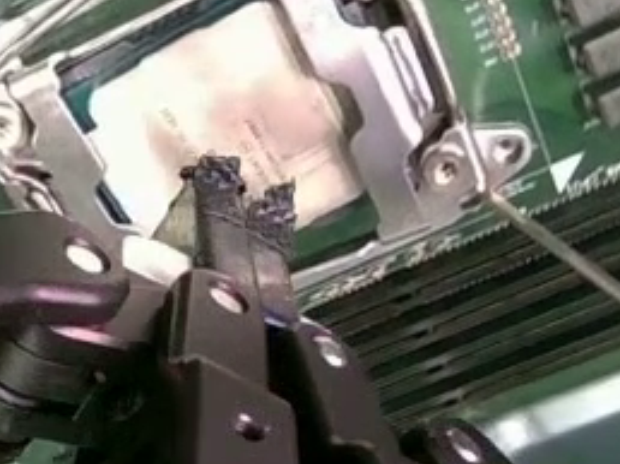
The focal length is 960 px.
In camera coordinates, the cpu near [195, 87] has a depth of 6.7 inches.
Measured from the camera, the farther of the point at [481, 325] and the point at [525, 8] is the point at [481, 325].
The distance between the lens and the cover near [378, 30] is 7.0 inches.
Relative to the camera, the point at [301, 42] sits at a depth of 6.6 inches.
